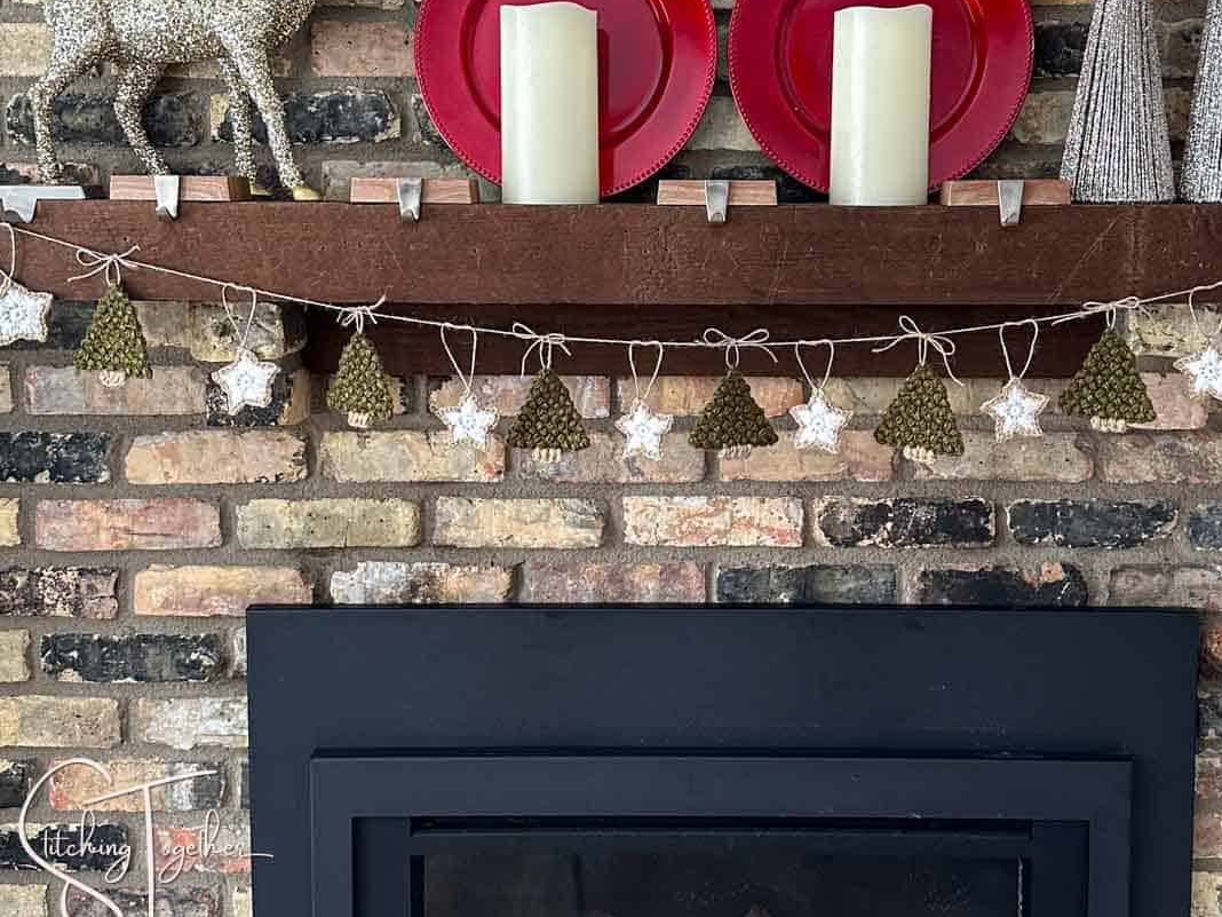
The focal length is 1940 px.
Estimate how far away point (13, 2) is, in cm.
214.6
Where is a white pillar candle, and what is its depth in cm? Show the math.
Pixel: (549, 104)
Edges: (547, 2), (550, 202)
Span in pixels = √((550 − 547)² + (202 − 2)²) = 200 px
Physical span ≈ 20.3 cm
Depth = focal length × physical span ÷ span in pixels = 1940 × 20.3 ÷ 200 = 196.9 cm
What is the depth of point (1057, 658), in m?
2.186
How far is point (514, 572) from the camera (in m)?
2.212
